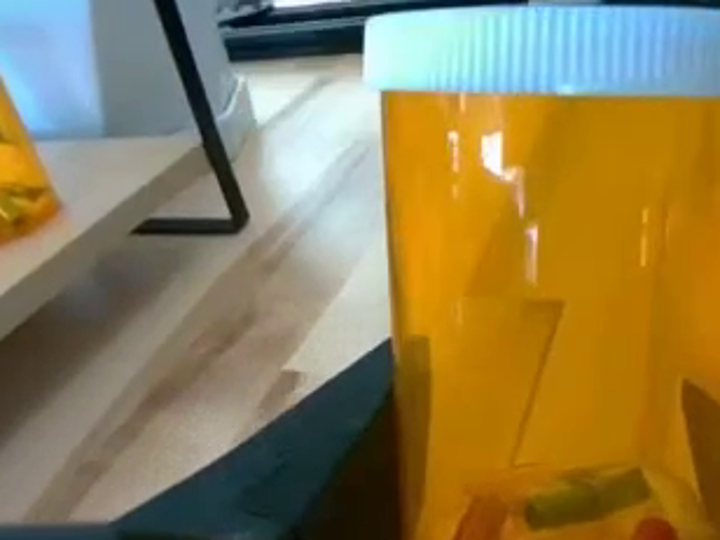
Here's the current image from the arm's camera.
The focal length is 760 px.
1. Range to the orange medicine bottle at (576,279)? [centimeters]
7
2. How far is it from the point at (309,328) over to the orange medicine bottle at (576,279)? [centimeters]
21
3. Need the closer of the point at (501,169) and the point at (342,216) to the camera.
point at (501,169)
4. What distance is the point at (75,216) from the camera at? [centimeters]
30
5. The point at (57,52) closer than 87 centimetres to the lens? (Y/N)
Y.
6. What's the distance from my viewpoint to the point at (309,328)? [centimeters]
28
